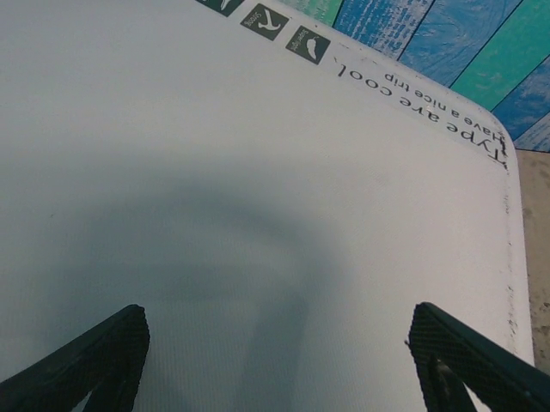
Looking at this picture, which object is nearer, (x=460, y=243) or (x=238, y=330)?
(x=238, y=330)

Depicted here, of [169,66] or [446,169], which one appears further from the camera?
[446,169]

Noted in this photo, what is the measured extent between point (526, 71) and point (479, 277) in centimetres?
42.7

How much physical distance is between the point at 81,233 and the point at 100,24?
0.104 m

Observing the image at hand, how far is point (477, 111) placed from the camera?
206 millimetres

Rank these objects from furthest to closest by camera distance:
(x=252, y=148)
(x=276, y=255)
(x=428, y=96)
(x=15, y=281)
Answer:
(x=428, y=96) > (x=252, y=148) > (x=276, y=255) > (x=15, y=281)

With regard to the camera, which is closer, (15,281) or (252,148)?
(15,281)

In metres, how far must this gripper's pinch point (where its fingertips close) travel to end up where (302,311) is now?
0.023

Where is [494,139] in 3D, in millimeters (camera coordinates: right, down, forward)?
(129, -40, 197)

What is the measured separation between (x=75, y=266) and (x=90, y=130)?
0.174 ft

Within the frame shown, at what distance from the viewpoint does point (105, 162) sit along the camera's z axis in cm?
12.0

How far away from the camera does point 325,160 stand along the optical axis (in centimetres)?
15.4

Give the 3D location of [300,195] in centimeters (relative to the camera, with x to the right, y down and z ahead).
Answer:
(1.0, -0.5, 13.9)

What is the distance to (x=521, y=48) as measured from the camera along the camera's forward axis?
402 mm

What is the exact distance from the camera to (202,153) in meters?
0.135

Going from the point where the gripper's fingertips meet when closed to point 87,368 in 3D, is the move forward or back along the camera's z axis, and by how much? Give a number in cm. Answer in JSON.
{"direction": "back", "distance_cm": 2.8}

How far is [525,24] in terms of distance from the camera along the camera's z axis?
1.233 feet

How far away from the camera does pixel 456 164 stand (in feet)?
0.582

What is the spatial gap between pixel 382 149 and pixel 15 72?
0.159 metres

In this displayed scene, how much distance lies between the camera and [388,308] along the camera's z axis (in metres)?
0.126

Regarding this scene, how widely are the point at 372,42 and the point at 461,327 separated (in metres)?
0.381

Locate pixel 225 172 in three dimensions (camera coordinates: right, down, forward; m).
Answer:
(-0.020, -0.013, 0.133)

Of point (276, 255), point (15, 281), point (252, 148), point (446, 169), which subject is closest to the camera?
point (15, 281)

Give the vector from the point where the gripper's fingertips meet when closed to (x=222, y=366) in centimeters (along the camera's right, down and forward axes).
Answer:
(-1.7, 1.6, 0.6)

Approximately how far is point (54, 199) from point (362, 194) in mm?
119

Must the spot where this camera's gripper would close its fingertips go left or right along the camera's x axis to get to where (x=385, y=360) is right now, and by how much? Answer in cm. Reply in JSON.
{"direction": "right", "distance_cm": 3.7}

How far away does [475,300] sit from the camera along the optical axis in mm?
140
